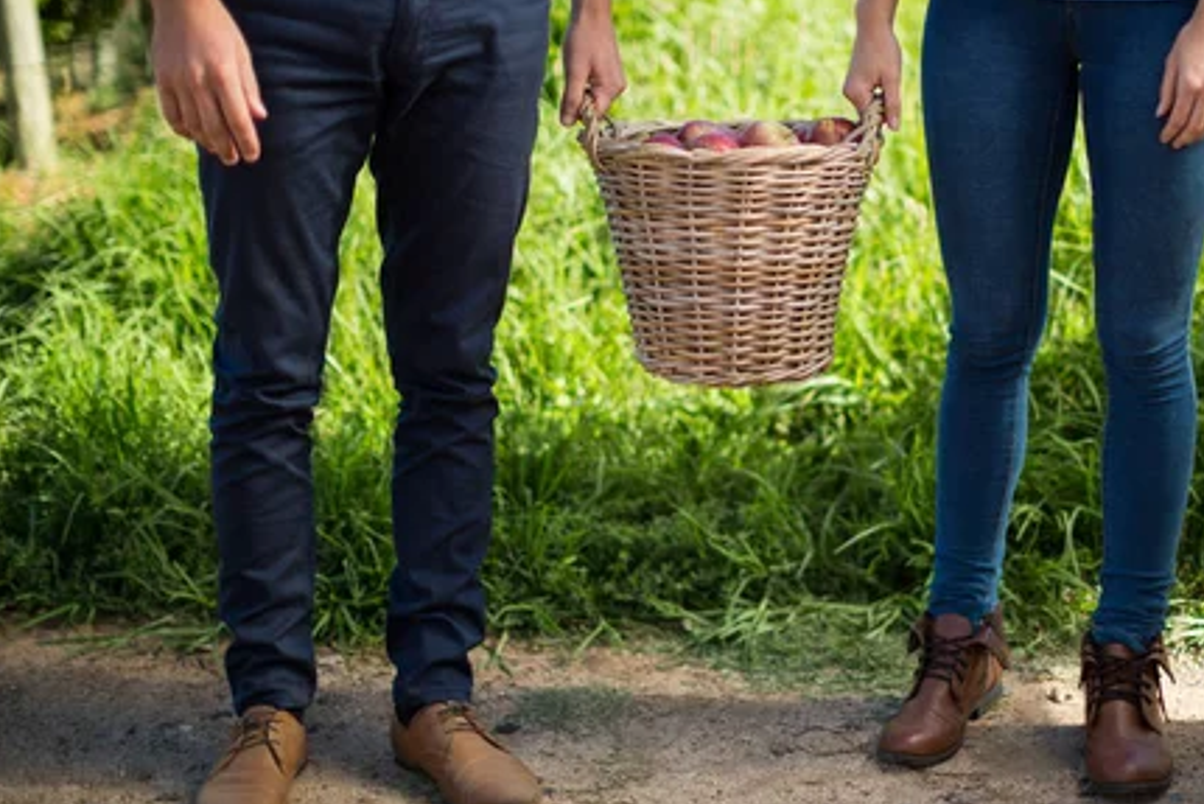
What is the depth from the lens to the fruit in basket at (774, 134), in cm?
336.7
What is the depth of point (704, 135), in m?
3.385
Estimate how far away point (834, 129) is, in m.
3.410
